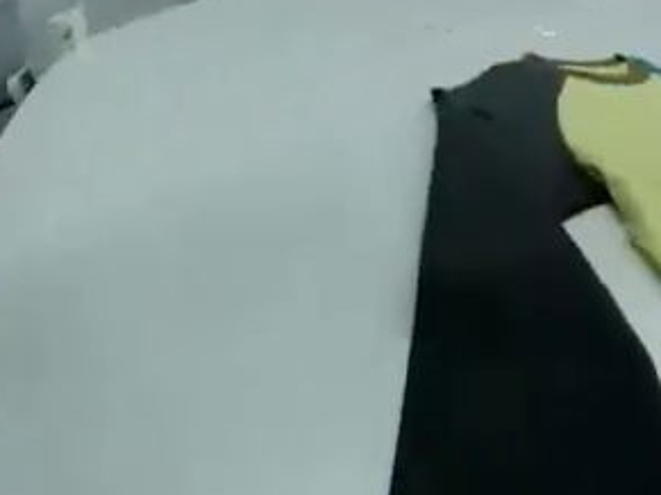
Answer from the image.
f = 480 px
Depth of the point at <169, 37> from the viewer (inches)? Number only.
24.4
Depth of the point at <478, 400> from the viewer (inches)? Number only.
5.5
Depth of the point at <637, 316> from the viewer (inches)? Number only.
6.6
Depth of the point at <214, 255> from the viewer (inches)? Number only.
8.8
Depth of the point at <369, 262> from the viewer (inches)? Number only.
8.1
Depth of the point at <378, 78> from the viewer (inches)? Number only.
14.7
